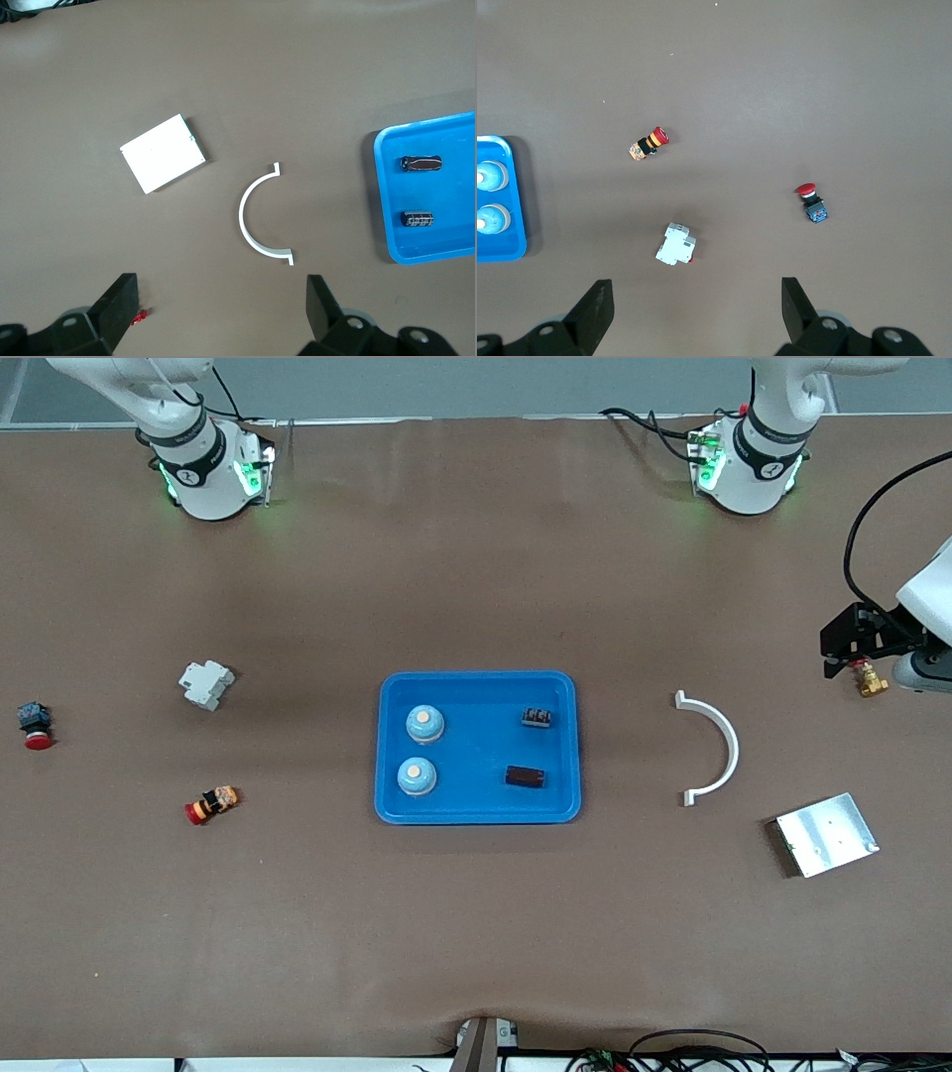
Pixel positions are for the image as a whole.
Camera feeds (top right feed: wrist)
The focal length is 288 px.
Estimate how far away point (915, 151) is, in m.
0.589
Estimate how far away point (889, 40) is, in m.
0.557
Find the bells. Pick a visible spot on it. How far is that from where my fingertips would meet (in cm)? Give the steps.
Where the fingertips would meet: pixel (697, 283), depth ≈ 16.4 cm
Bells: pixel (489, 176), depth ≈ 56.5 cm
Forward = object depth - fingertip depth = 56.5 - 16.4 = 40.1 cm
Right of the fingertips ≈ -44.0 cm
Down from the fingertips ≈ -6.6 cm
Straight-line distance = √(forward² + right² + down²) = √(40.1² + (-44.0)² + (-6.6)²) = 59.9 cm
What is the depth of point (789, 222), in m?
0.615
